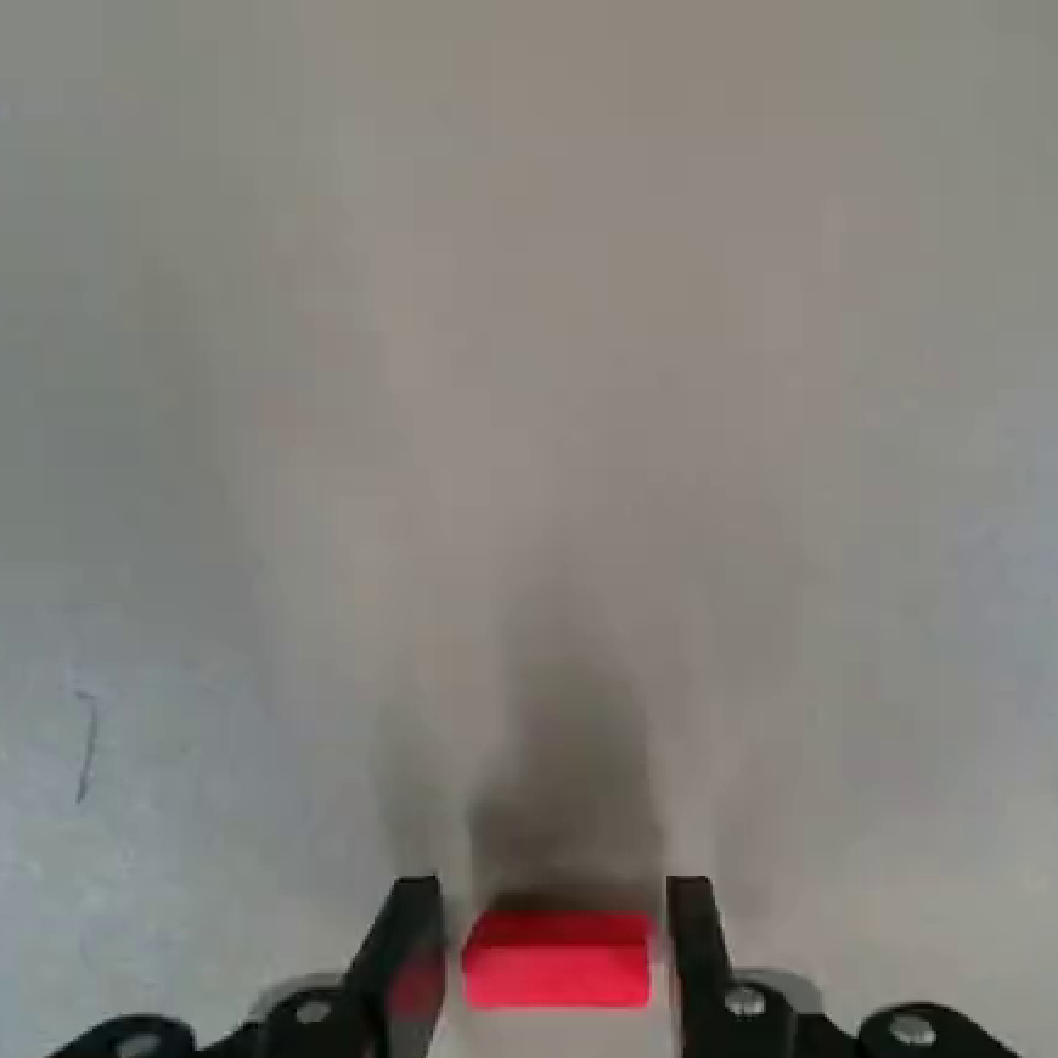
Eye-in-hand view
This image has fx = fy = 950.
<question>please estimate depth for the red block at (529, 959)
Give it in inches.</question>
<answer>6.2</answer>
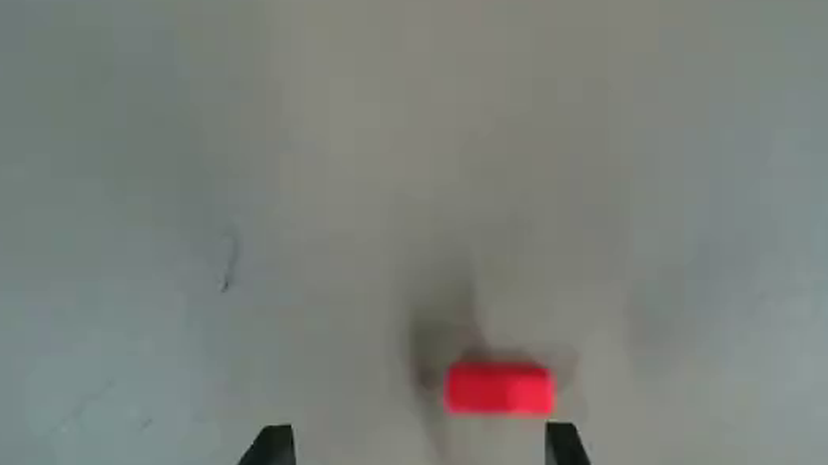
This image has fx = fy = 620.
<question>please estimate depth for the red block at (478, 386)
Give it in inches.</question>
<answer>7.0</answer>
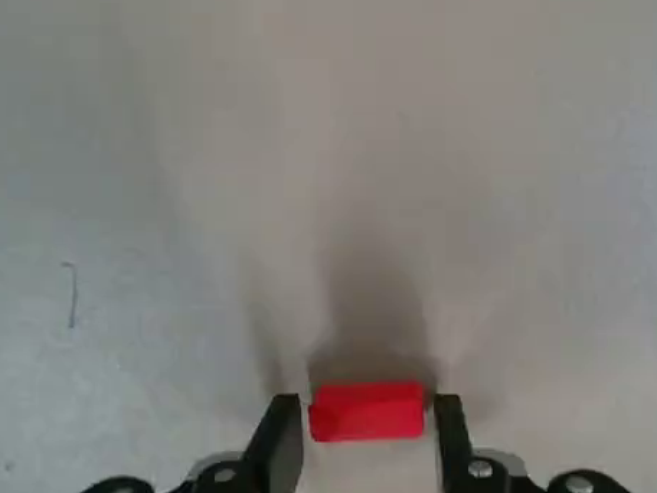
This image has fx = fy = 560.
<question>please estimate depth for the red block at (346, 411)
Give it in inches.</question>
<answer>6.1</answer>
